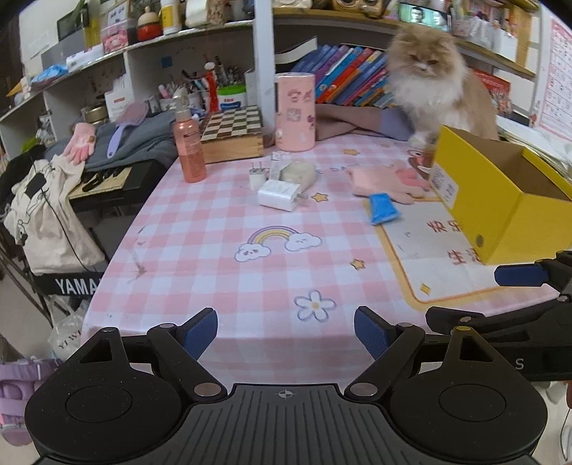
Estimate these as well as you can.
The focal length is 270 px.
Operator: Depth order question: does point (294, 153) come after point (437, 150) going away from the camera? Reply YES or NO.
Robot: YES.
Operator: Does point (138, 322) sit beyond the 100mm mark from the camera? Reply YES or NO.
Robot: YES.
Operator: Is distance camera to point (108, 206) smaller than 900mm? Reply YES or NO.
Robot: YES.
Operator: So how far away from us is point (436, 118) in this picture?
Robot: 473mm.
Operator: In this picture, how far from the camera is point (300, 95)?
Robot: 447mm.
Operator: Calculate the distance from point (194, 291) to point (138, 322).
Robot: 72mm.
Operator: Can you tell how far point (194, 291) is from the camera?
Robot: 273mm.
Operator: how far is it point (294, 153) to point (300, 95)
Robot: 123mm.
